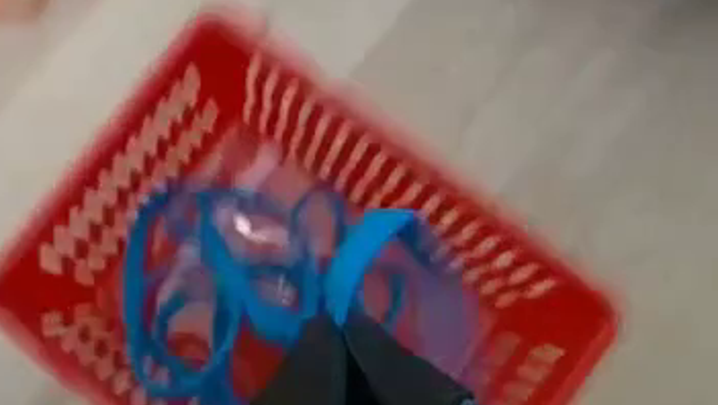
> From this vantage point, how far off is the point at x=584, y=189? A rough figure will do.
Looks like 0.26m.
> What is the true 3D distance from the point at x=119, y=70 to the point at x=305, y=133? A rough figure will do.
About 0.08m.
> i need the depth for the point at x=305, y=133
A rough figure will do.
About 0.22m.
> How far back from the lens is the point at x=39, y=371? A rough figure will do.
Close to 0.23m.
